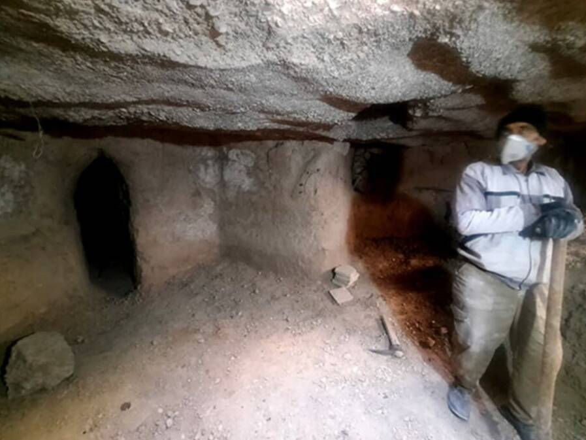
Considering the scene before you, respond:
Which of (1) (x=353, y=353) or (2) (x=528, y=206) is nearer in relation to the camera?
(2) (x=528, y=206)

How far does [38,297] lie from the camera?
2623mm

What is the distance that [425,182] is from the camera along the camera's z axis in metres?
4.55

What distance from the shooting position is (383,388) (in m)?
2.09

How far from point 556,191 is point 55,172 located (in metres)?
3.37

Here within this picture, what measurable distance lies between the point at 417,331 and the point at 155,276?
2.31 meters

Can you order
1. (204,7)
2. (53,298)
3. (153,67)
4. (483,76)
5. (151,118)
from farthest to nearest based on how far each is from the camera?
(53,298)
(151,118)
(483,76)
(153,67)
(204,7)

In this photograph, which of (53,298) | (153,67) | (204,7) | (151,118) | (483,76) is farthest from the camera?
(53,298)

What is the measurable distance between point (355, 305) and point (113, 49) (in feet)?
7.85

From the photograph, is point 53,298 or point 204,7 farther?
point 53,298

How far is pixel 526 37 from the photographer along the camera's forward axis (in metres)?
1.32

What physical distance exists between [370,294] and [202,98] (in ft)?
6.95

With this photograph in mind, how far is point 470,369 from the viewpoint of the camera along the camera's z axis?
6.13 ft

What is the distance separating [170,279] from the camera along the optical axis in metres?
3.20

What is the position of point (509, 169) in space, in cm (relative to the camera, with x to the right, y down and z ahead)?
(108, -25, 170)

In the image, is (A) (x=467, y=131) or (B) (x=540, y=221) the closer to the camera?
(B) (x=540, y=221)

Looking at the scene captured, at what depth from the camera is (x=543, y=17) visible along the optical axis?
1187 mm

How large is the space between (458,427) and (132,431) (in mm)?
1753

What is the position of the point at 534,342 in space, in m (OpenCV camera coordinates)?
(1.24, 0.63, 1.75)

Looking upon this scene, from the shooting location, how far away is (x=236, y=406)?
6.41 feet

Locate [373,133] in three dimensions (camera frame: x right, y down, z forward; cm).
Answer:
(71, -77, 303)

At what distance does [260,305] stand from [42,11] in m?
2.33

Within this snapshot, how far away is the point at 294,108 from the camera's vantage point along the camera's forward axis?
2016 mm
